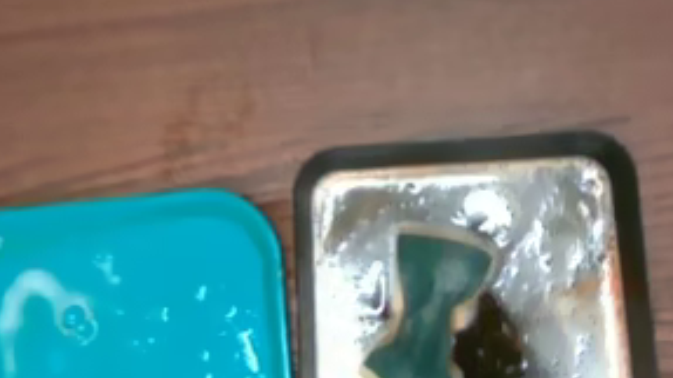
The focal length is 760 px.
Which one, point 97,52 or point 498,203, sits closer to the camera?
point 498,203

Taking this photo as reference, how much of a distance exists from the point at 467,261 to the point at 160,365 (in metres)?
0.19

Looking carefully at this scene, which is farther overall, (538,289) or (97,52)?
(97,52)

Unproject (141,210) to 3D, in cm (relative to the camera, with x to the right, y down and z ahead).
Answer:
(-12.2, 1.3, 47.1)

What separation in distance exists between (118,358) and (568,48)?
33.5 centimetres

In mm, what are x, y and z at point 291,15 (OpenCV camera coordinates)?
(-30, -113, 503)

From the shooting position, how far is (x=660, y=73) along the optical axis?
466 millimetres

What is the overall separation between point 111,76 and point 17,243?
0.13 meters

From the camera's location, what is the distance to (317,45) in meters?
0.50

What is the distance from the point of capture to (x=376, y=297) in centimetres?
43.6

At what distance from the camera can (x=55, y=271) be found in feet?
1.56

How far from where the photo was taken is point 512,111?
1.544 feet

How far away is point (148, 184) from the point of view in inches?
19.18

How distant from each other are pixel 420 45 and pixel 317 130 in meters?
0.08

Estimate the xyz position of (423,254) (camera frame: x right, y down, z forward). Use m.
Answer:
(0.049, 0.038, 0.438)

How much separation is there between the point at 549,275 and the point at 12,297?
0.33m

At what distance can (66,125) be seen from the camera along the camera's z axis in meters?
0.50

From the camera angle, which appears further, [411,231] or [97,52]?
[97,52]

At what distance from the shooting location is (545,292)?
432 millimetres

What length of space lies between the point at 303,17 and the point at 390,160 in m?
0.12

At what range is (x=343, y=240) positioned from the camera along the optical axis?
447 millimetres
